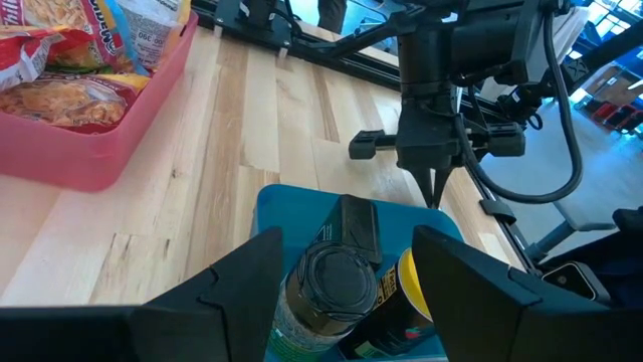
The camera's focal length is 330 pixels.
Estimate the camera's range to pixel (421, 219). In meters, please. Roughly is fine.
The depth is 0.29 m.
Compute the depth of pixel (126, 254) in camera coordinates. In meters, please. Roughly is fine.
The camera is 0.23 m from pixel (126, 254).
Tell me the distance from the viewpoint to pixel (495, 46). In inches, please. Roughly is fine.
11 in.
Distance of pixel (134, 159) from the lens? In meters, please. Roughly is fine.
0.29 m from the camera.
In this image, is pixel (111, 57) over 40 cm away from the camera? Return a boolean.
False
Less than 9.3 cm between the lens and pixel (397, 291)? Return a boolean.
False
